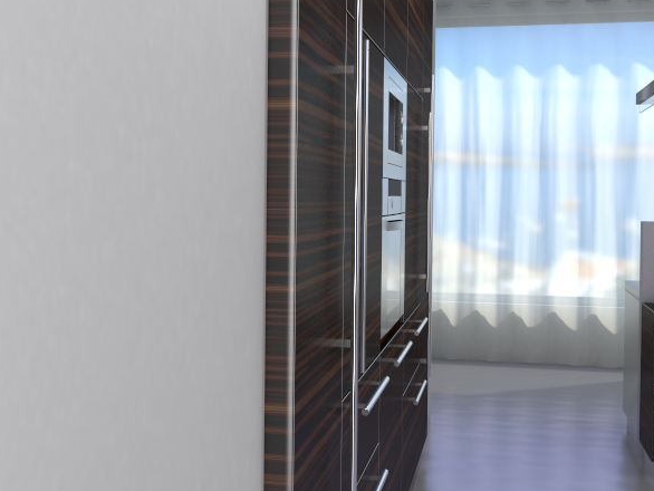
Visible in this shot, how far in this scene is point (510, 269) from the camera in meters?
8.64

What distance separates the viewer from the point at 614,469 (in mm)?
5364

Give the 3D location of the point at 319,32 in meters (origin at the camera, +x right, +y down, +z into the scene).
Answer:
(-0.02, -0.47, 2.16)

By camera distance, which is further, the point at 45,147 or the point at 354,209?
the point at 354,209

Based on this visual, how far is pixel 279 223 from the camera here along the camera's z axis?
6.45 ft

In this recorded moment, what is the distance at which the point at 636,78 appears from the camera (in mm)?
8397

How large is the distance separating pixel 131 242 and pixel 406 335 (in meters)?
3.11

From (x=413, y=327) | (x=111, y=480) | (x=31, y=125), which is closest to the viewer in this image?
(x=31, y=125)

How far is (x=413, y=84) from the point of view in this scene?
438cm

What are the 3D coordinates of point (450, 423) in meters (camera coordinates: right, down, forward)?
(0.77, 1.12, 6.33)

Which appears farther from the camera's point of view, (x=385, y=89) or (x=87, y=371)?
(x=385, y=89)

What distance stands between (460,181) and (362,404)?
6.00 m

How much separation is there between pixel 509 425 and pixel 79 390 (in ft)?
18.0

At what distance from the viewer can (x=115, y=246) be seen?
3.93 ft

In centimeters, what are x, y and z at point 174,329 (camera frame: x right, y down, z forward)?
(-22, 12, 143)

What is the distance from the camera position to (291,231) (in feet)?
6.44

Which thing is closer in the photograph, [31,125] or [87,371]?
[31,125]

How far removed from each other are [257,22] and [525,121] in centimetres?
696

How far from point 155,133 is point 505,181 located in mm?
7468

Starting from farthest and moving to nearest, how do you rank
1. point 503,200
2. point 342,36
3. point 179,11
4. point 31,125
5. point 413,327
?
point 503,200, point 413,327, point 342,36, point 179,11, point 31,125

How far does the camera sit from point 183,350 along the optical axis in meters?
1.47

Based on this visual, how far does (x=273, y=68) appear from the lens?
195 centimetres
